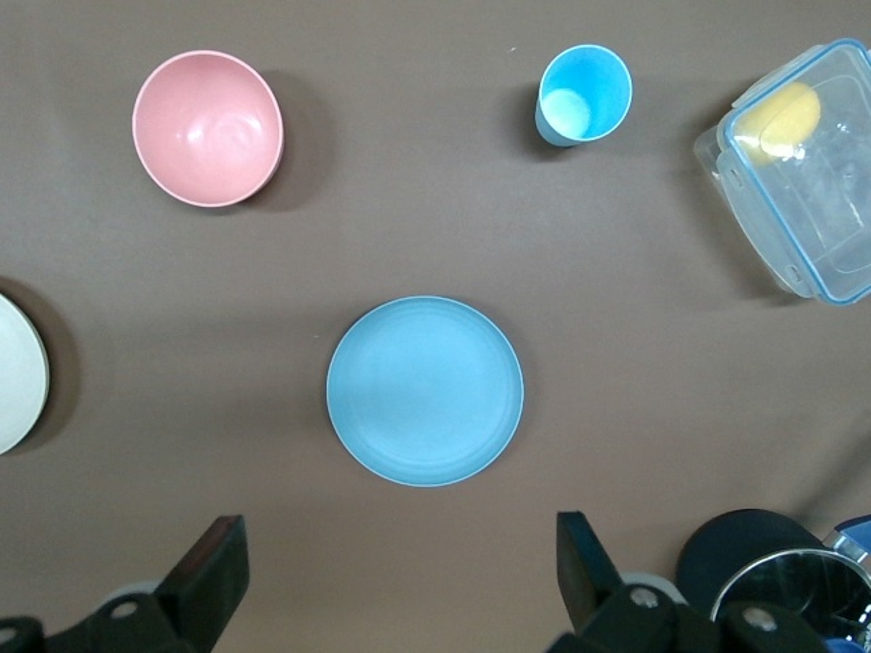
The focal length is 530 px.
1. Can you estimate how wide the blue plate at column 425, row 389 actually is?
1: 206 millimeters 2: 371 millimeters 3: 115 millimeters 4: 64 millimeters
1
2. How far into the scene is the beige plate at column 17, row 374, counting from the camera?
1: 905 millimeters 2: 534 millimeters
2
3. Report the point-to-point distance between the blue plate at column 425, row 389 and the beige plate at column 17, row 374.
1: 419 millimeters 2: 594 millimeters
1
